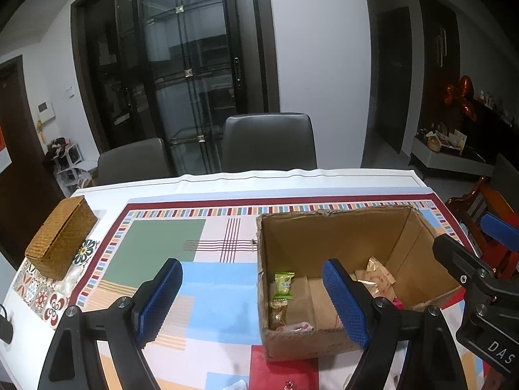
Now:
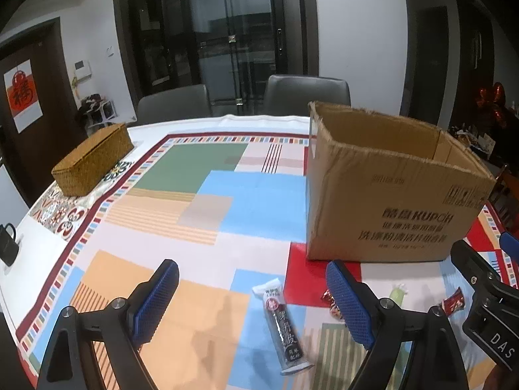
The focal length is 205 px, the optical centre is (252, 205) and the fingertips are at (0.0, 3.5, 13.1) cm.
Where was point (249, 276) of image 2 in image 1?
[219, 378]
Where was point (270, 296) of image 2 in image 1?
out of view
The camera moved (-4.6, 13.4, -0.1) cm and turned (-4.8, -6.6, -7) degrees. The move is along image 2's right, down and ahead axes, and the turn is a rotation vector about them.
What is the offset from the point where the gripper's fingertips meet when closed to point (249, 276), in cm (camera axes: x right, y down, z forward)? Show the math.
Match in image 1: (219, 378)
Lens distortion: too large to triangulate
Depth by eye: about 23.6 cm
Right of the camera: about -0.3 cm
Down from the camera: about 8.5 cm
Offset = (right, down, depth) - fingertips = (-0.3, 8.5, 23.6) - (0.0, 3.5, 13.1) = (-0.3, 5.0, 10.5) cm
If I closed now, would that point be between the fingertips? no
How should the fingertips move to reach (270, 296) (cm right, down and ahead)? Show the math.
Match in image 1: out of view, so can't triangulate
Depth by eye: about 20.0 cm
Right of the camera: about 1.9 cm
Down from the camera: about 9.5 cm
Offset = (right, down, depth) - fingertips = (1.9, 9.5, 20.0) - (0.0, 3.5, 13.1) = (1.9, 6.0, 6.9) cm
If I closed now, would that point be between the fingertips? no
